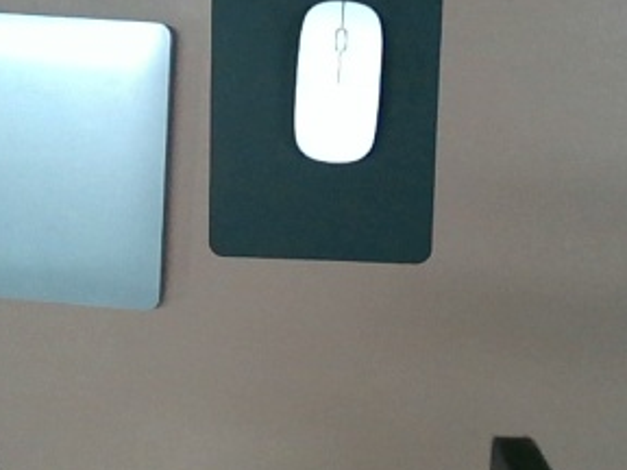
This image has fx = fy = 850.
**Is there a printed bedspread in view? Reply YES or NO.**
NO.

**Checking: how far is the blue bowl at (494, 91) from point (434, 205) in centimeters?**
Not found.

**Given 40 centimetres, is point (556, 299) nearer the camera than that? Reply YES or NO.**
NO.

